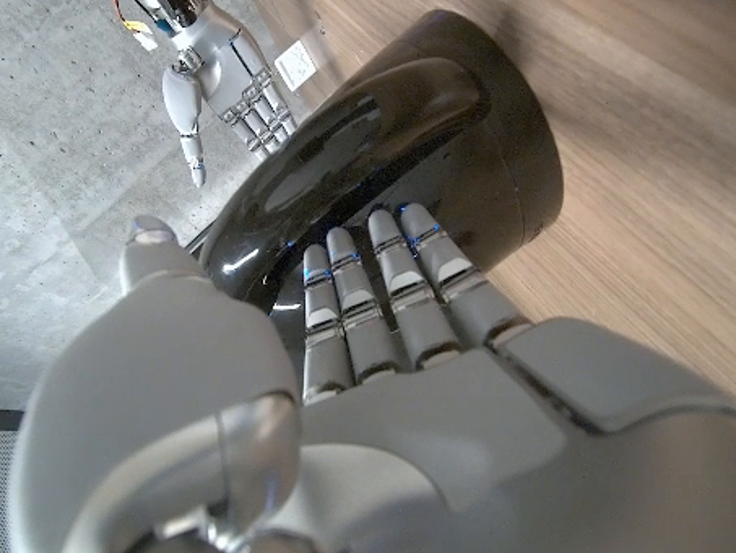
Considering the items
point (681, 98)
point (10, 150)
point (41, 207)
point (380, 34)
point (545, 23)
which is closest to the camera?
point (681, 98)

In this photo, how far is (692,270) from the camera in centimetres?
17.7

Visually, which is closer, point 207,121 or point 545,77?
point 545,77

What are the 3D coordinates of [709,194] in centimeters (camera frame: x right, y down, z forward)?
(12.5, -2.8, 14.8)

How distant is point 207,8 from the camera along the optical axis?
14.99 inches

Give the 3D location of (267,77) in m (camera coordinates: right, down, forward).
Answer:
(-0.125, -0.224, 0.434)

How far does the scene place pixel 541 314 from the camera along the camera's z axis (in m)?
0.38

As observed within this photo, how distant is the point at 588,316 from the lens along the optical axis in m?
0.29

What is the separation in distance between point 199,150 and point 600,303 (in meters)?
0.44

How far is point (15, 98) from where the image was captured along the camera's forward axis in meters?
0.68

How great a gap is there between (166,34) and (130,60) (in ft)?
1.73

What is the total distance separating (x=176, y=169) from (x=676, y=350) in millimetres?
1100

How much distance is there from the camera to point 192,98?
15.60 inches

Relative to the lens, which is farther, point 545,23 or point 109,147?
point 109,147

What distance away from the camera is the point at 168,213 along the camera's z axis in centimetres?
106.4

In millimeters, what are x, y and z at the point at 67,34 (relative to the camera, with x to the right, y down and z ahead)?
(-603, -445, 670)

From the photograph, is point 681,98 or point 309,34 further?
point 309,34

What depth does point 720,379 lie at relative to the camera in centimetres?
20.6

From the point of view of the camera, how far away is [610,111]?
16.3 centimetres

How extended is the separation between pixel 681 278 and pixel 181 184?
1125mm

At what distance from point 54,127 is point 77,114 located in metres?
0.06

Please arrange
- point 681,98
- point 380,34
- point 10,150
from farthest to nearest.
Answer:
point 10,150
point 380,34
point 681,98

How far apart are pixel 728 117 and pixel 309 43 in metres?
0.57
